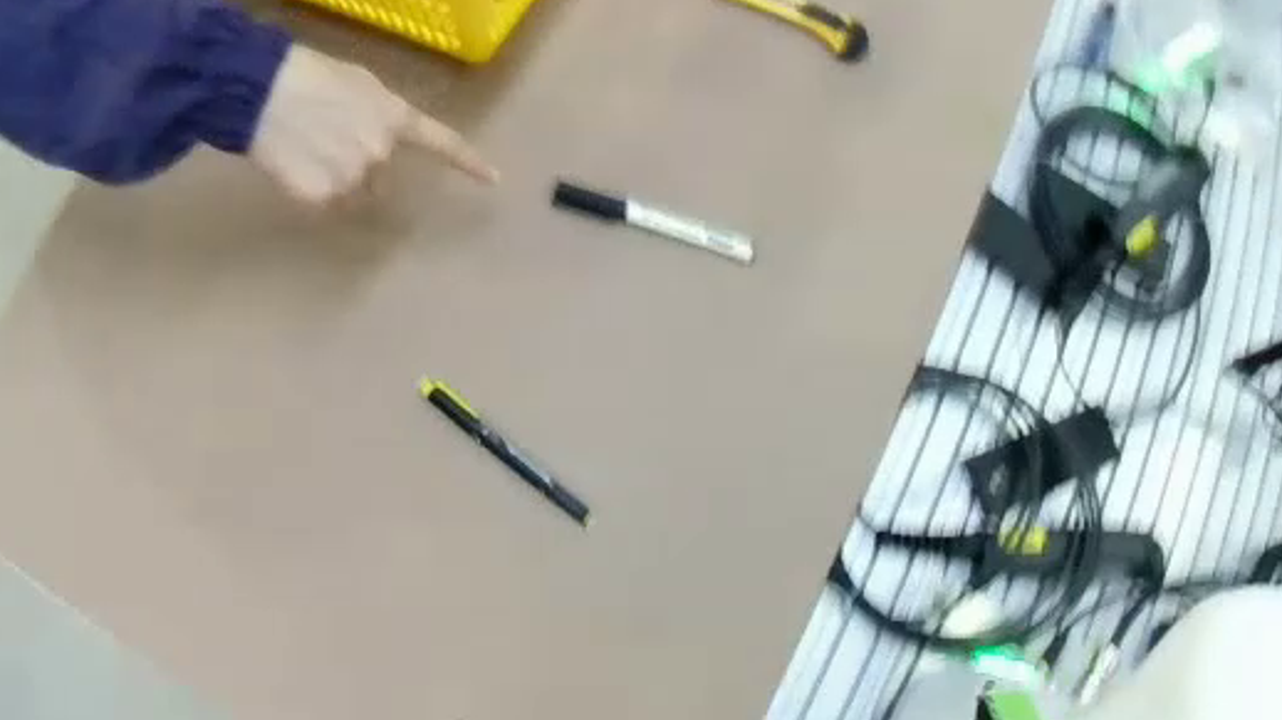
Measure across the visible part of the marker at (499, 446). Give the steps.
True size ≈ 13.1 cm
Edge pixels: (422, 381), (587, 520)
Apparent size = √((587 - 422)² + (520 - 381)²) = 216 px
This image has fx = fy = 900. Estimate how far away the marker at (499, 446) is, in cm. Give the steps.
Depth = focal length · true size / apparent size = 900 · 13.1 / 216 = 54.6 cm
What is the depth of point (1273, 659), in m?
0.314
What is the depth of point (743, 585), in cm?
54.1
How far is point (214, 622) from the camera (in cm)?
50.5
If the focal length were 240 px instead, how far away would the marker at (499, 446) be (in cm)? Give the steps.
Depth = focal length · true size / apparent size = 240 · 13.1 / 216 = 14.6 cm
